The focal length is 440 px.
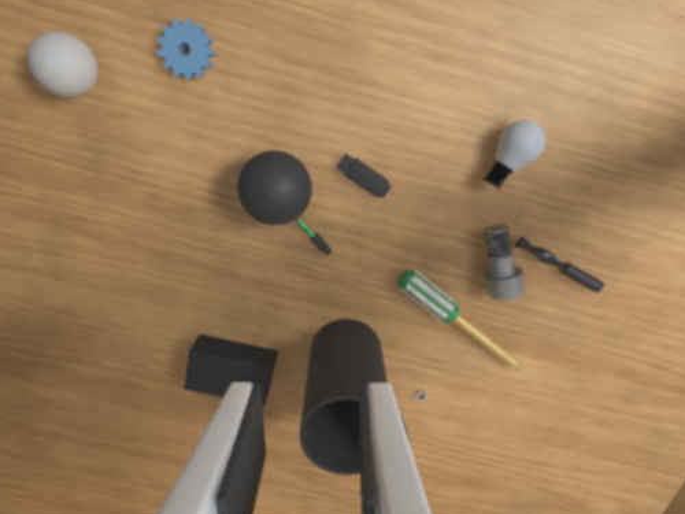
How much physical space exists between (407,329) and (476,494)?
0.211 meters

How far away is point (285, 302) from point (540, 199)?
0.771ft

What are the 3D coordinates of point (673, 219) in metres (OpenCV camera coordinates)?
(0.279, -0.031, 0.372)

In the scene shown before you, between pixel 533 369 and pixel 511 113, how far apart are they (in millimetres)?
236

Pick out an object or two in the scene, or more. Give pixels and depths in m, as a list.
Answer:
- ball [274,188]: 0.307 m
- bulb [515,150]: 0.324 m
- box [228,366]: 0.381 m
- plug [317,239]: 0.368 m
- mug [333,378]: 0.313 m
- screwdriver [448,311]: 0.377 m

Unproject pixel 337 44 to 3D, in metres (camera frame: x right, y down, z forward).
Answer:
(-0.004, -0.159, 0.329)

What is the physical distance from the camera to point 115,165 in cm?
35.7

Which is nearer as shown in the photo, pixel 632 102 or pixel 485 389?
pixel 632 102

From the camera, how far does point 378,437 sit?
0.094 m

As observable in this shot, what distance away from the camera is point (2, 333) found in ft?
1.330

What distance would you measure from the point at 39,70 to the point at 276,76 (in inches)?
6.30

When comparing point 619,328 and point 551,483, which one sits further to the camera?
point 551,483

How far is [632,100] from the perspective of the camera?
342 millimetres

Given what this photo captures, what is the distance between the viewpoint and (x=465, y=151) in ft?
1.161

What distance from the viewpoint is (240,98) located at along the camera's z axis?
0.341m

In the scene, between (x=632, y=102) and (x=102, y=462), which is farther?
(x=102, y=462)

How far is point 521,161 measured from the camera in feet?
1.079

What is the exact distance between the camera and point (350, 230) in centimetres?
37.5
